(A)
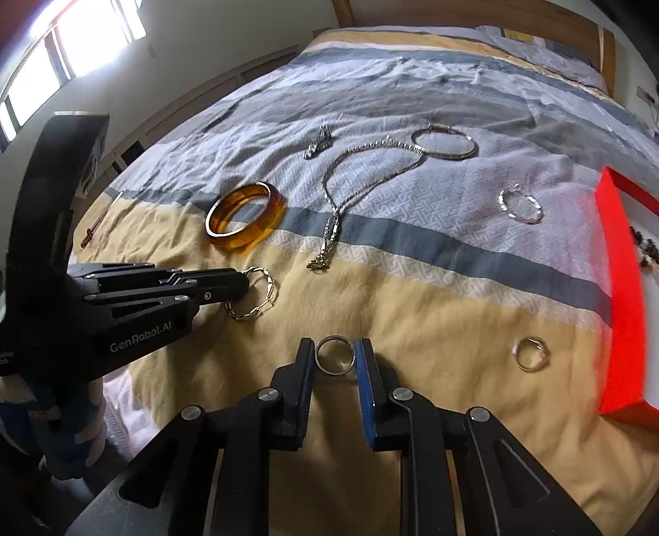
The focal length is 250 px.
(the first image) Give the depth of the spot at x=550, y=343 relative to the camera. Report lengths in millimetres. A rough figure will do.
96
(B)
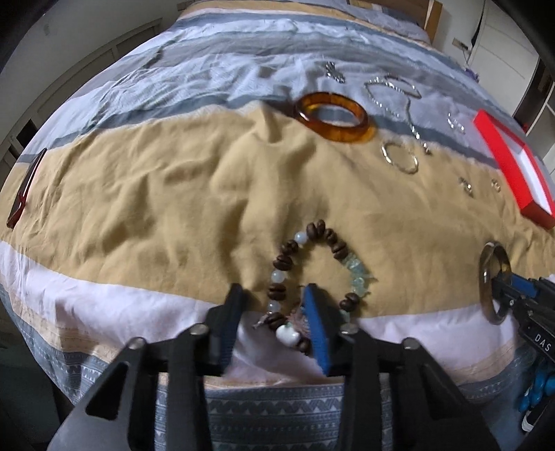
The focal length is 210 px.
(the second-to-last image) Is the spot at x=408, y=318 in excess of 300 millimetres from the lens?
Nope.
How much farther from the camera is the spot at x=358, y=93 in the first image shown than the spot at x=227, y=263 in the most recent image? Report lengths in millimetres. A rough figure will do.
221
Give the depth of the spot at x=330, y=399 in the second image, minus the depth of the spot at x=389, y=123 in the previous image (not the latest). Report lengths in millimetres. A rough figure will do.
-170
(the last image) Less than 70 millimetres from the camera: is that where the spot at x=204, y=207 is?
Nope.
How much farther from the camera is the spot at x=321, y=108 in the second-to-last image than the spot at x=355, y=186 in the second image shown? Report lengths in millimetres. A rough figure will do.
194
